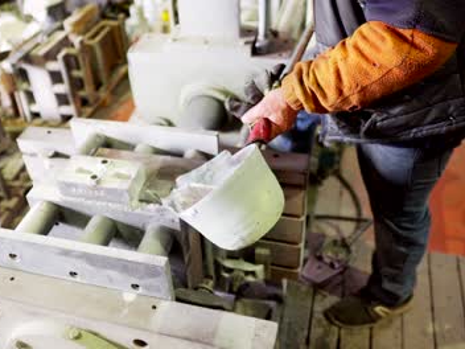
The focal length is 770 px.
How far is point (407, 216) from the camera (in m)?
2.38
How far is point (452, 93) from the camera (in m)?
2.03
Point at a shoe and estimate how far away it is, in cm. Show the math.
Position in the image: (362, 312)
Edges: (324, 315), (410, 307)
Size in pixels = √((410 - 324)² + (315 - 307)²) = 86 px
Actual size ≈ 30.3 cm
Depth = focal length × actual size / size in pixels = 770 × 30.3 / 86 = 271.3 cm
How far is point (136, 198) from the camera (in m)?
1.97
